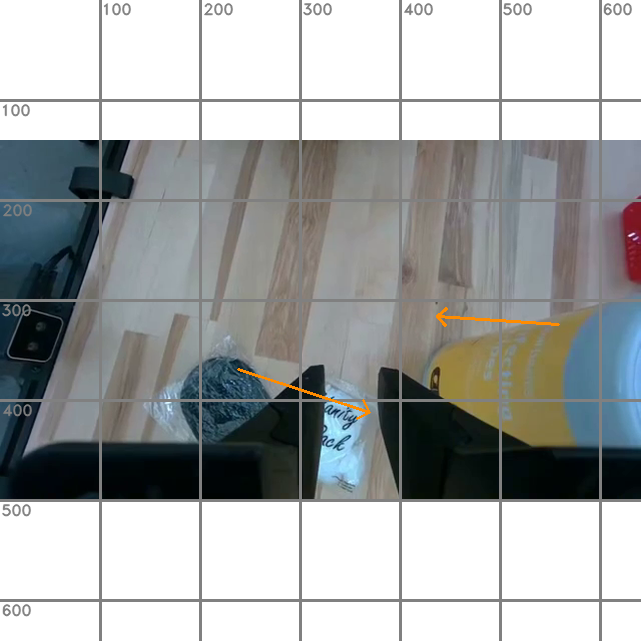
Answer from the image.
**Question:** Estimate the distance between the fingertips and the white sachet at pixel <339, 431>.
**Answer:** 7.9 inches.

